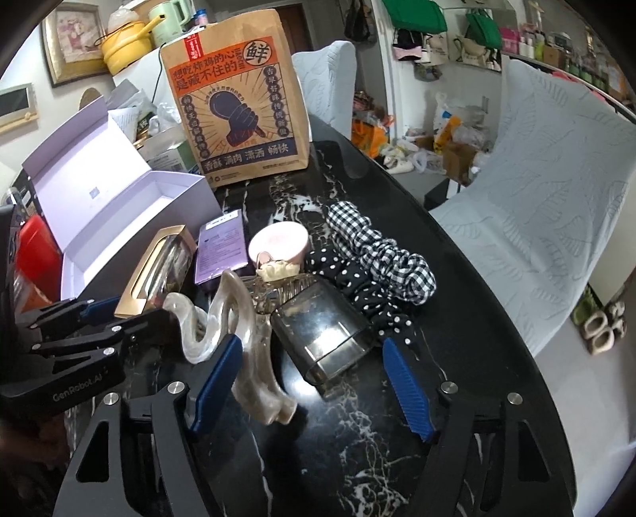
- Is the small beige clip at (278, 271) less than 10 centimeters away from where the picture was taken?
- nope
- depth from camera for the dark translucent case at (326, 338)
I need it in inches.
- 4.7 inches
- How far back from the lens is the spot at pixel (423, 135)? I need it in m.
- 1.683 meters
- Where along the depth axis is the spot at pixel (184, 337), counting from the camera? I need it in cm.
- 13.3 centimeters
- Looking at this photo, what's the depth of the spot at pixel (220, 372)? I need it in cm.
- 8.2 centimeters
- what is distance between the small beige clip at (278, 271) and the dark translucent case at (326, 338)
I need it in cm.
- 4.8 centimeters
